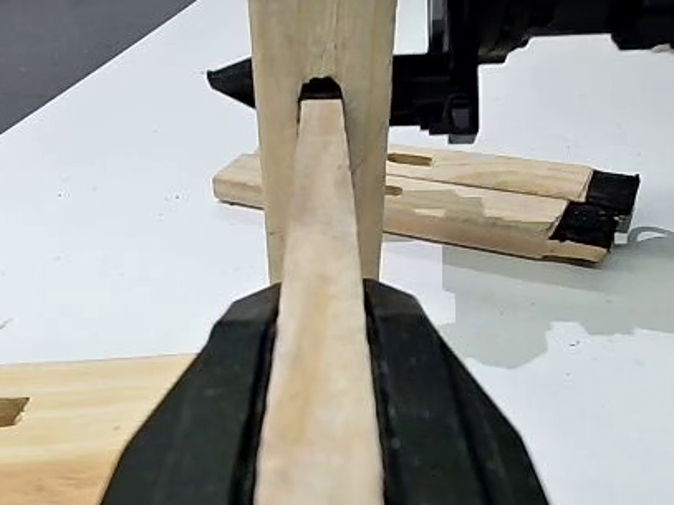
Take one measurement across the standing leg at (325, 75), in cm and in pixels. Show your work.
Physical size ≈ 3.5 cm
Edges: (255, 75), (389, 75)
Size in pixels = 389 - 255 = 134 px
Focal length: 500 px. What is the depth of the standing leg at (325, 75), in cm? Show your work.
Depth = focal length · physical size / size in pixels = 500 · 3.5 / 134 = 13.1 cm
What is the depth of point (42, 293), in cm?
29.8
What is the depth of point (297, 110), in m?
0.135
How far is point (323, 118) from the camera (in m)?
0.122
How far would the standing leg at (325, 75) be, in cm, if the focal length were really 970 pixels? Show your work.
Depth = focal length · physical size / size in pixels = 970 · 3.5 / 134 = 25.3 cm
